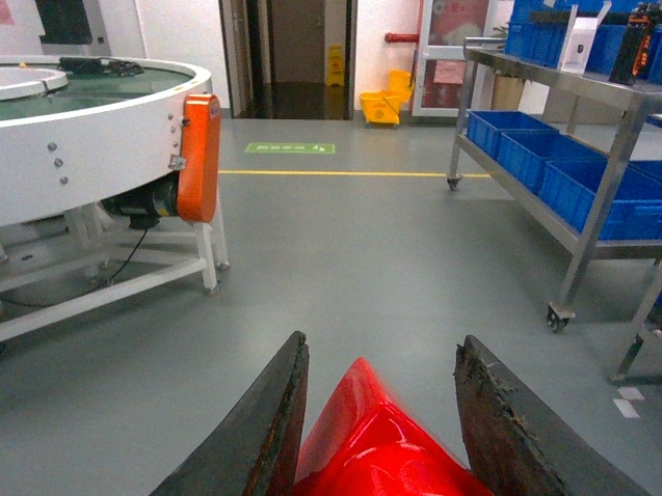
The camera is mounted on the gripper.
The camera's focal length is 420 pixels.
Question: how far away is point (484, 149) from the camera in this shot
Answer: 237 cm

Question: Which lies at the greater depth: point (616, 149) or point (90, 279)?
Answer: point (90, 279)

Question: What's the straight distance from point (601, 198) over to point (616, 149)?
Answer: 16 cm

